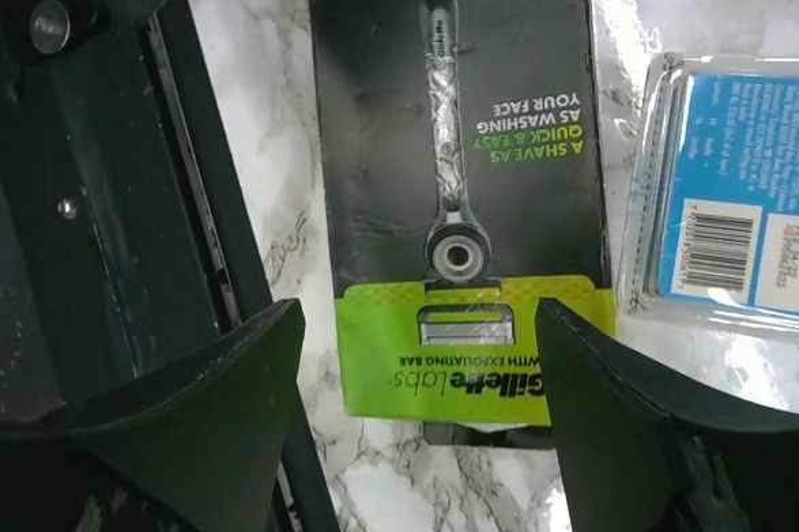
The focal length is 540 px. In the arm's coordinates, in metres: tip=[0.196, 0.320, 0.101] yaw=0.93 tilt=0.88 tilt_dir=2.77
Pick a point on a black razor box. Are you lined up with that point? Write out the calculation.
Black razor box: pixel (456, 116)
Spot straight below the gripper: (454, 295)
Offset right in the image: about 0.002 m
Offset up in the image: about 0.060 m
Image right, in the arm's axes = (cos(yaw), sin(yaw)) = (cos(0.93), sin(0.93)) = (0.598, 0.802)
Image up, in the arm's axes = (-sin(yaw), cos(yaw)) = (-0.802, 0.598)
Move = offset right * image right + offset up * image up = 0.002 * (0.598, 0.802) + 0.060 * (-0.802, 0.598) = (-0.047, 0.037) m
New position = tip + move = (0.196, 0.320) + (-0.047, 0.037) = (0.149, 0.357) m
Length of the move = sqrt((-0.047)^2 + 0.037^2) = 0.060 m
Lined up (within 0.02 m)? 0.060 >= 0.02, so no
